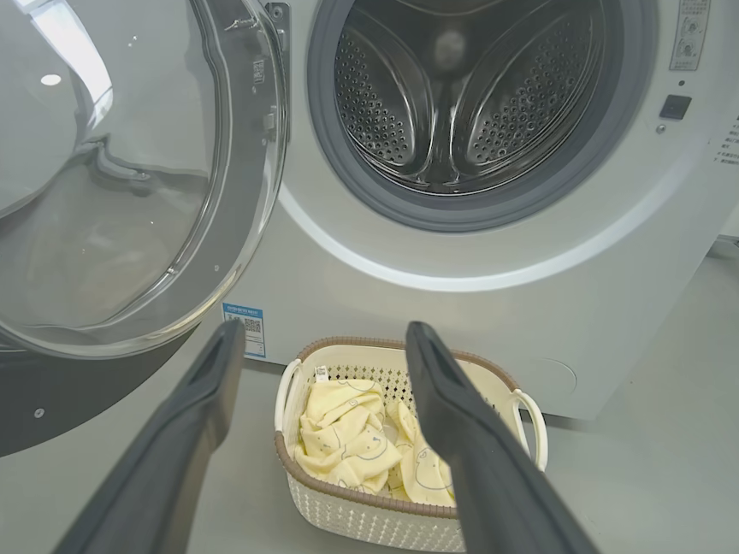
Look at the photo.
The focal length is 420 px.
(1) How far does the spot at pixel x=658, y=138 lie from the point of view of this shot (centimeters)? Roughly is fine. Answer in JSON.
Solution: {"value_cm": 44}
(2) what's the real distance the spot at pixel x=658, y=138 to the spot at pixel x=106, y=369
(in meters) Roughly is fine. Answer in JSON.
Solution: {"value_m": 0.55}
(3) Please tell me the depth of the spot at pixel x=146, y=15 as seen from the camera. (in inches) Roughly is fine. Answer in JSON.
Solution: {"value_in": 10}
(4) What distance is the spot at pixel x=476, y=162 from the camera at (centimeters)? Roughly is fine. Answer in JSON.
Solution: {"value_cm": 51}
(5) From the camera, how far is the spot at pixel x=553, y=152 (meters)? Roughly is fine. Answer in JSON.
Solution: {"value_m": 0.48}
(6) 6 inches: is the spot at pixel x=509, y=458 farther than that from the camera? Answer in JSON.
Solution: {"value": false}
